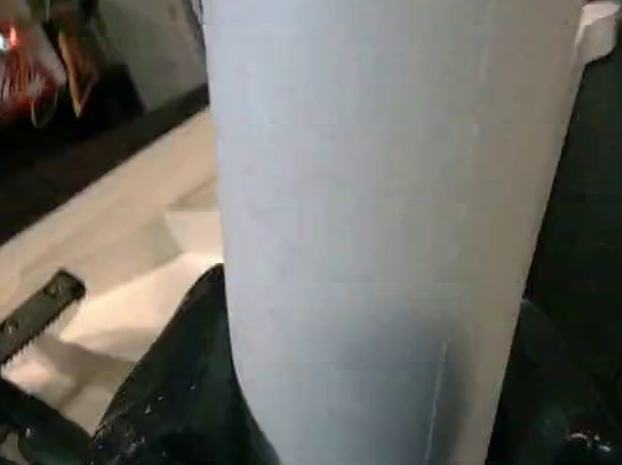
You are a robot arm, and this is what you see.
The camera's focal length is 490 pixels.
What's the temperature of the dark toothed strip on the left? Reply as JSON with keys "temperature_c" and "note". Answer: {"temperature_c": null, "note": "can't tell temperature from a photo"}
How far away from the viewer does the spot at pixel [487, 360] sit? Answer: 6.1 cm
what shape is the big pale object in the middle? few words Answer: Cylindrical, with smooth straight sides
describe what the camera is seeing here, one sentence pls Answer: A large pale grey-white cylinder fills the middle of the view in front of dark gripper parts, with a light-coloured tray-like surface and a dark toothed strip on the left and some blurry reddish items at the top left.
